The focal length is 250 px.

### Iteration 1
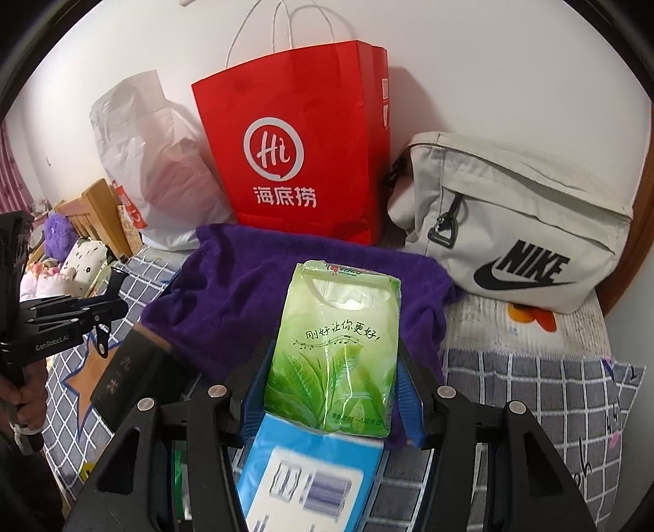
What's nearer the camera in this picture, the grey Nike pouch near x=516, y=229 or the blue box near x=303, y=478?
The blue box.
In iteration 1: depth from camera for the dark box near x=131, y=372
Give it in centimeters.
18 cm.

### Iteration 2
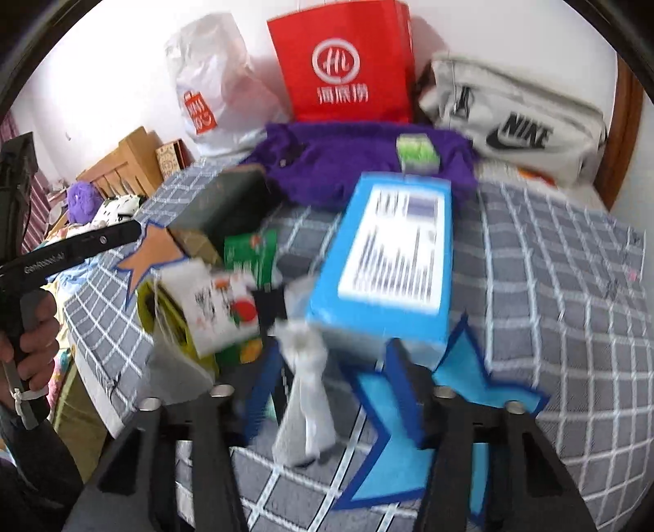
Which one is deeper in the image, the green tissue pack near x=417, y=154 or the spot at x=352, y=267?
The green tissue pack near x=417, y=154.
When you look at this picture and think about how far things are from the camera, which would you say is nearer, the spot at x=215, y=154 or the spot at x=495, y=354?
The spot at x=495, y=354.
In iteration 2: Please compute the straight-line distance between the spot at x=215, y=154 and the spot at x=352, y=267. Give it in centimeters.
51 cm.

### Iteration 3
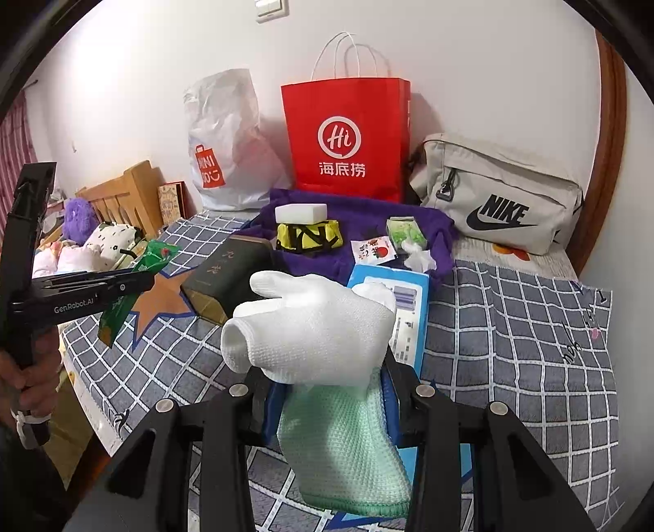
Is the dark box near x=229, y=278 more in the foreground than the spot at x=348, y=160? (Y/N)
Y.
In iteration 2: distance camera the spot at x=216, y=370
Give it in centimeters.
16 cm.

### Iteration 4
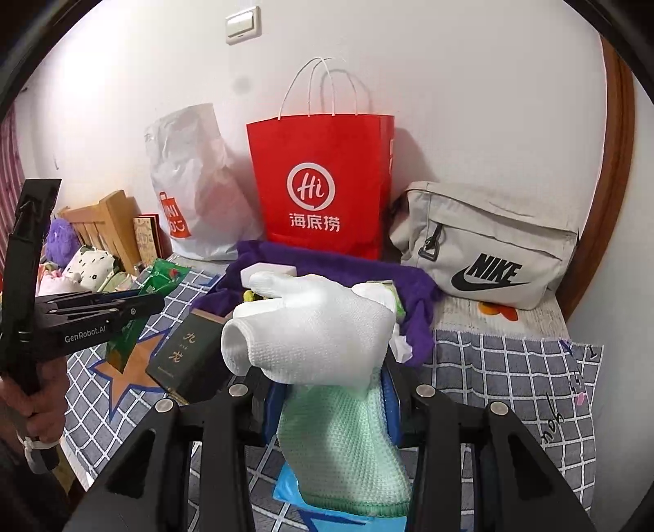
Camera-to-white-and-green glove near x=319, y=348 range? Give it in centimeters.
9 cm.
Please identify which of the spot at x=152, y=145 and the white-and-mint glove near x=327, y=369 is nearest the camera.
The white-and-mint glove near x=327, y=369.
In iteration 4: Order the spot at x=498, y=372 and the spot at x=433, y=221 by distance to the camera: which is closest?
The spot at x=498, y=372.
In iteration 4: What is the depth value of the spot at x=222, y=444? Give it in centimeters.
5 cm.
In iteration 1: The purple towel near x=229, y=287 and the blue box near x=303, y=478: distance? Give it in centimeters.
26 cm.
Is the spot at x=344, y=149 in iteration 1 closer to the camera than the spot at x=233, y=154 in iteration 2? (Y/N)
Y.
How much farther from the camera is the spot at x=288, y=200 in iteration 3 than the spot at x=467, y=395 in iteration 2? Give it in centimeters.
36 cm.
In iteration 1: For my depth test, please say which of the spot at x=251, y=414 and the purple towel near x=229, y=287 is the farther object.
The purple towel near x=229, y=287.
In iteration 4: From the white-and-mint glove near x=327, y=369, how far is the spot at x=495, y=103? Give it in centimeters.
50 cm.
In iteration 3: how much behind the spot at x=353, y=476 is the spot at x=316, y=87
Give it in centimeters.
29 cm.
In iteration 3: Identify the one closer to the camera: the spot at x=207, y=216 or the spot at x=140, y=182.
The spot at x=207, y=216.
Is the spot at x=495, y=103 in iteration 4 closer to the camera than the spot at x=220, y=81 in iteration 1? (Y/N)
N.
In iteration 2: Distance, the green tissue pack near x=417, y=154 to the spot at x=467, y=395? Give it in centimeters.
29 cm.
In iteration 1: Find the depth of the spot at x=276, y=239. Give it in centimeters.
35 cm.
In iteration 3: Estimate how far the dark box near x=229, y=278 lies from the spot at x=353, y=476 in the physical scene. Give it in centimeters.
26 cm.
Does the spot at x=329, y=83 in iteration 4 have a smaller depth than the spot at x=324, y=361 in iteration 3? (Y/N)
N.
